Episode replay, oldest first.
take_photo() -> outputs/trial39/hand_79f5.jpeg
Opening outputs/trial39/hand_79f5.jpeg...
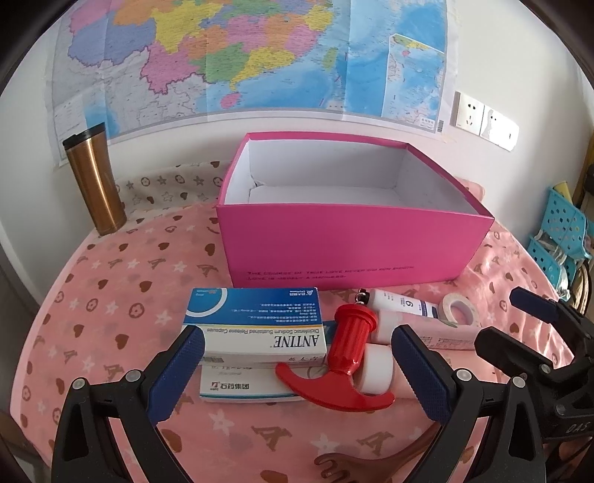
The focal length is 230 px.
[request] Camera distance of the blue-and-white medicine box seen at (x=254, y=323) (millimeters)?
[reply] 160 millimetres
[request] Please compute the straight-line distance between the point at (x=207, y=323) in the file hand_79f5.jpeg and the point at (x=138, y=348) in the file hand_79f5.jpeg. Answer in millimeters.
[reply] 96 millimetres
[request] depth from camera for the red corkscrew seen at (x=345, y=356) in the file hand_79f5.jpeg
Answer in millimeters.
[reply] 148 millimetres
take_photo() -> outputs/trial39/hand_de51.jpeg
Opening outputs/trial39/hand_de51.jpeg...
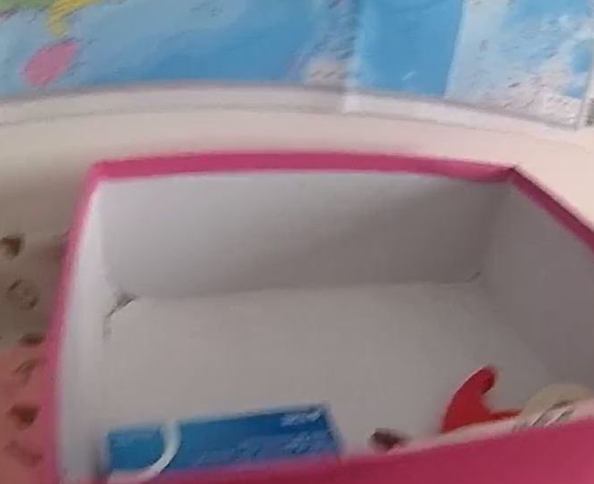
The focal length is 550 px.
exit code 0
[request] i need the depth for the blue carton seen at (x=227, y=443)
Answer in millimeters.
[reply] 231 millimetres
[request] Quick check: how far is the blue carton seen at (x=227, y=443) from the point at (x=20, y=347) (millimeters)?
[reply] 189 millimetres
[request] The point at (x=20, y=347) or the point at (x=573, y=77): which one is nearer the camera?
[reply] the point at (x=20, y=347)
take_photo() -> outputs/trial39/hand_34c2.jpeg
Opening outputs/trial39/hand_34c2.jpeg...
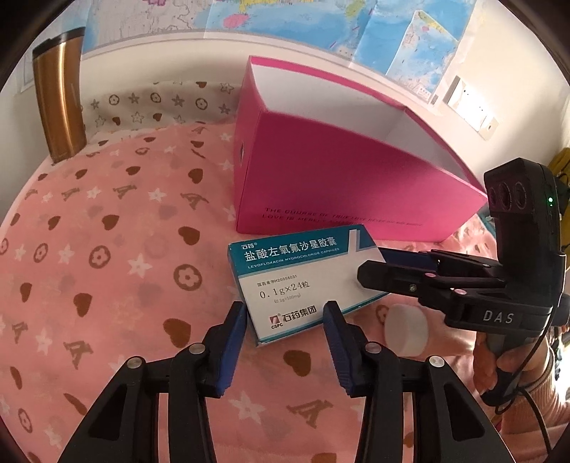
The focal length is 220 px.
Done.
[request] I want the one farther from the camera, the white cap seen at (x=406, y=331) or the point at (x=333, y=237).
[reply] the point at (x=333, y=237)
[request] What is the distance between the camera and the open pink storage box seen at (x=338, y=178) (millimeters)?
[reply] 141 millimetres
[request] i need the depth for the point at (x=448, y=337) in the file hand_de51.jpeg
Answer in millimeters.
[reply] 363 millimetres
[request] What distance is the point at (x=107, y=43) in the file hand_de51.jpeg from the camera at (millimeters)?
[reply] 326 millimetres
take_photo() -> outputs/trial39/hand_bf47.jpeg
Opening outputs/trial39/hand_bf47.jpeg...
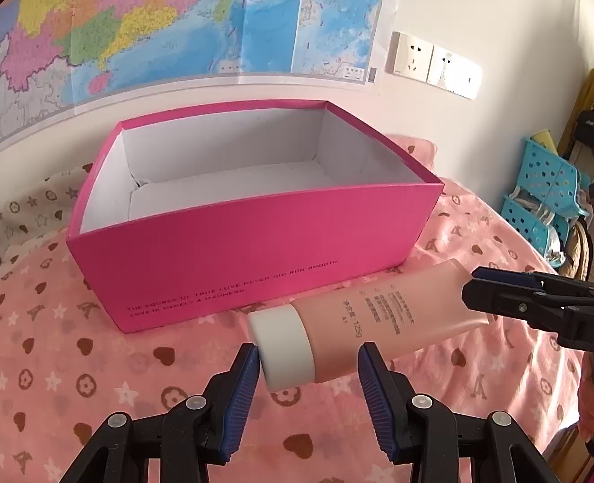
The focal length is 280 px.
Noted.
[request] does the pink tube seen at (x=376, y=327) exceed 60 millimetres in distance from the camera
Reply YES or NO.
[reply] YES
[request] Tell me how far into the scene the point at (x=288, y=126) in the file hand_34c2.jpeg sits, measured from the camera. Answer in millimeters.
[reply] 103 millimetres
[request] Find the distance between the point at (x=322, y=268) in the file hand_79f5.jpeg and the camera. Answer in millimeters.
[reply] 215 millimetres
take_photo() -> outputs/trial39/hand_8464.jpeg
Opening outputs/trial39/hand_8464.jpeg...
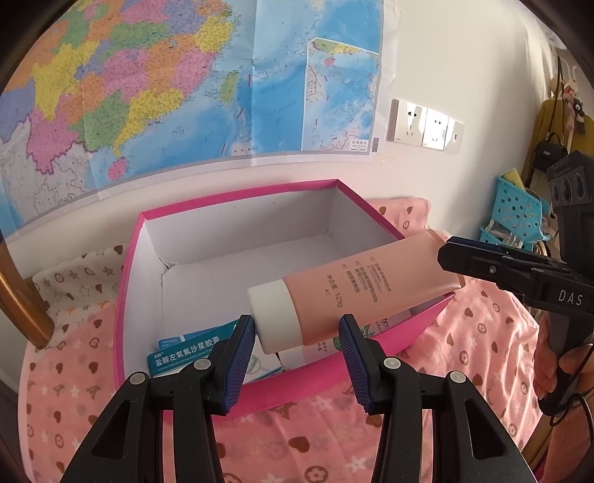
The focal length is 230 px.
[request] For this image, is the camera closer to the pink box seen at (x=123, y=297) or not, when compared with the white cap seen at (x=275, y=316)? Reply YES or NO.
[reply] NO
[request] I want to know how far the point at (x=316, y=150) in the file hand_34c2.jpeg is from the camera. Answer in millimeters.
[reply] 118 millimetres
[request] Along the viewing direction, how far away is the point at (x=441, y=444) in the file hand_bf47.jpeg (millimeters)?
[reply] 50 millimetres
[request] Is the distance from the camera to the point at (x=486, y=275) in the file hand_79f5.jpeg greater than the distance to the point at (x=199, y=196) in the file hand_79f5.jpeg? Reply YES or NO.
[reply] NO
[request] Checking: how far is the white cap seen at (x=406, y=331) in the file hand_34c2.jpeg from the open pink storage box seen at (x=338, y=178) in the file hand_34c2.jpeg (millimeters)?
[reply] 117 millimetres
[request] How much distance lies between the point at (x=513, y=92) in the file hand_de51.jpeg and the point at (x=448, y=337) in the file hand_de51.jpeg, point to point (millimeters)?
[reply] 201 millimetres
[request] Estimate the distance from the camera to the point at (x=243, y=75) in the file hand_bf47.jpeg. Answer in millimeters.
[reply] 340 millimetres
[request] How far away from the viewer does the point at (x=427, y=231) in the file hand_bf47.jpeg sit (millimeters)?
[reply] 336 millimetres
